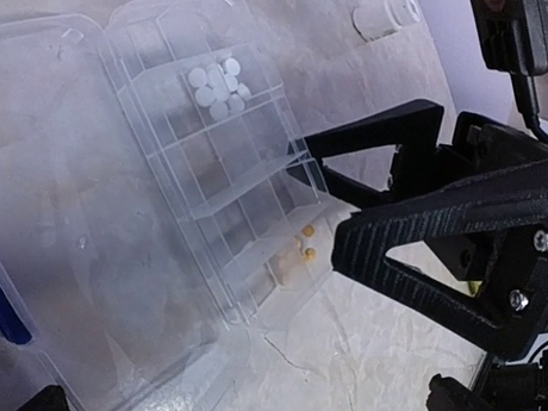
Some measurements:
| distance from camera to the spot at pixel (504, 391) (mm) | 402 |
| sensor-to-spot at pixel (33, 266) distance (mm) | 103 |
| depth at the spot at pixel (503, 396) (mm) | 400 |
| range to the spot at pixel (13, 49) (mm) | 107 |
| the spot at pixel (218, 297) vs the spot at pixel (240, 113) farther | spot at pixel (240, 113) |
